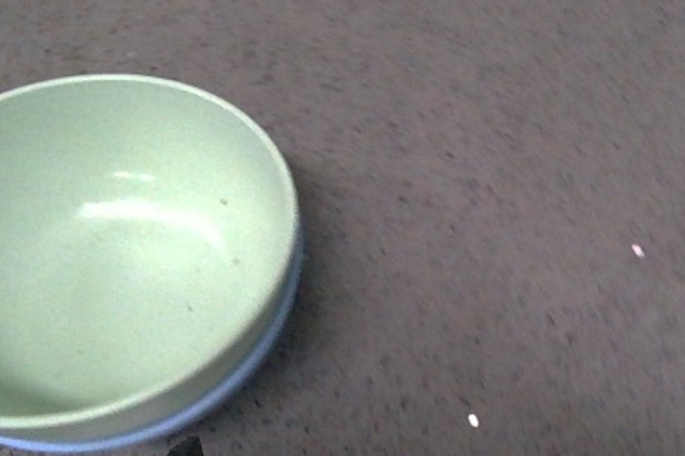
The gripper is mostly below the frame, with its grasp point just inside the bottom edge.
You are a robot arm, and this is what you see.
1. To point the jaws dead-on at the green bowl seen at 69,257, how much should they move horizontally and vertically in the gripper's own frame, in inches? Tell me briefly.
Move 6.0 inches to the left and 2.4 inches down.
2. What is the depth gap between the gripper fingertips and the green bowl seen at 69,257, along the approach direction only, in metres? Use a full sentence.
Along the gripper's pointing direction, the green bowl seen at 69,257 lies ahead of the fingertips by 0.177 metres.
